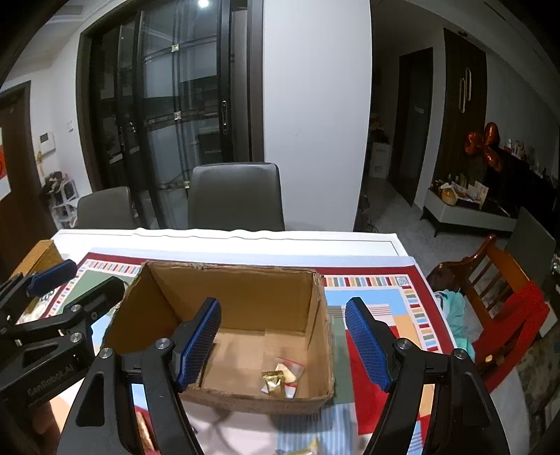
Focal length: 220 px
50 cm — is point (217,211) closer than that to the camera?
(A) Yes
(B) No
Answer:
(B) No
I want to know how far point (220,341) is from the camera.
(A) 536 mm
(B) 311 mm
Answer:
(B) 311 mm
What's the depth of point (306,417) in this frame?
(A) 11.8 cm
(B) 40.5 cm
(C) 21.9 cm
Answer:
(C) 21.9 cm
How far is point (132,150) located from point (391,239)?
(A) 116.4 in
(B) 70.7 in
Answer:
(B) 70.7 in
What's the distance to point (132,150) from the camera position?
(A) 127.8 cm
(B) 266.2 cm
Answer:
(A) 127.8 cm
